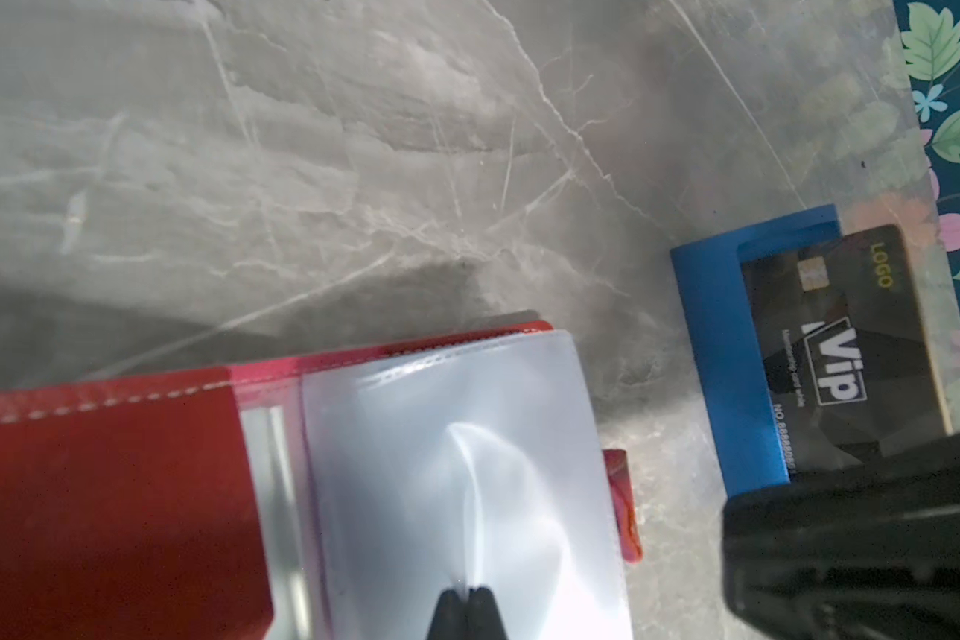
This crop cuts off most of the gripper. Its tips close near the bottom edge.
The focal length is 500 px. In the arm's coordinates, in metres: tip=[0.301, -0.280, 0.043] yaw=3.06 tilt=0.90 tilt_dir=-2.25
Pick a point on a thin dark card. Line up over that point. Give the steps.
Thin dark card: pixel (844, 344)
Spot straight below the gripper: (444, 608)
Gap right in the picture: about 0.161 m
Gap up in the picture: about 0.065 m
Picture right, in the arm's axes = (cos(yaw), sin(yaw)) = (cos(3.06), sin(3.06)) = (-0.997, 0.082)
Picture up, in the arm's axes = (-sin(yaw), cos(yaw)) = (-0.082, -0.997)
Move = gap right * picture right + gap up * picture up = 0.161 * (-0.997, 0.082) + 0.065 * (-0.082, -0.997) = (-0.166, -0.052) m
New position = tip + move = (0.301, -0.280) + (-0.166, -0.052) = (0.135, -0.332) m
Distance to move = sqrt((-0.166)^2 + (-0.052)^2) = 0.174 m
Already lined up (within 0.02 m)? 0.174 >= 0.02, so no
